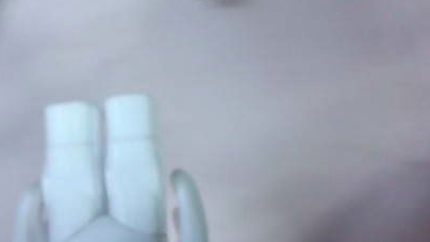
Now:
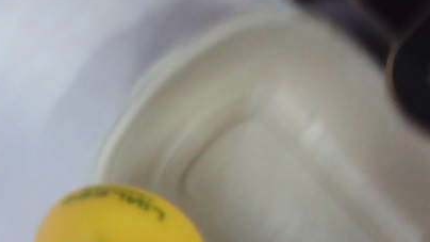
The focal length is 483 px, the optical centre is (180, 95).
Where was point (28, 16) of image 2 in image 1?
[332, 107]
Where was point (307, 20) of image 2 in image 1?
out of view
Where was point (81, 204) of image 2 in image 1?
moved
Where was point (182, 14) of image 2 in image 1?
out of view
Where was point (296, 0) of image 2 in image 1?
out of view
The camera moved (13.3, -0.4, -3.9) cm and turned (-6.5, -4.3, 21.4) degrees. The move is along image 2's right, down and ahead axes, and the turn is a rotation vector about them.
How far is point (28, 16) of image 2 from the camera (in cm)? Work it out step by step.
In image 1: (332, 107)
Lens distortion: small
Corrected for the turn = (332, 107) rotated by (6.5, 4.3, -21.4) degrees = (357, -12)
Shift in x = 357 − 28 = 329 px
Pixels from centre = 357 − 180 = 177 px
Depth = (focal length × move right − pixels from centre × move ahead) ÷ shift = (483 × 13.3 − 177 × (-3.9)) ÷ 329 = (6423.9 − (-690.3)) ÷ 329 = 7114.2 ÷ 329 = 21.6 cm
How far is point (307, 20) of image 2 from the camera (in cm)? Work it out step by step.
In image 1: out of view, so can't triangulate
Depth by eye ≈ 17.1 cm
